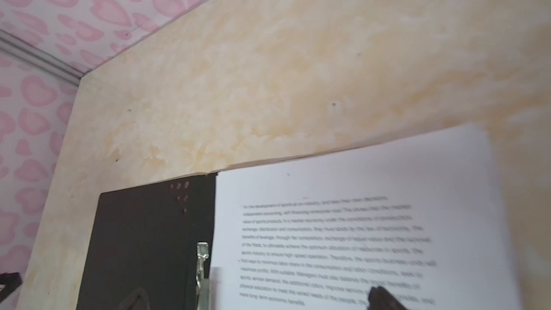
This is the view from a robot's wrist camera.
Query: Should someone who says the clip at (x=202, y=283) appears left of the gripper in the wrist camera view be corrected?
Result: no
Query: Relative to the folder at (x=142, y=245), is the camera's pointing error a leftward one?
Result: no
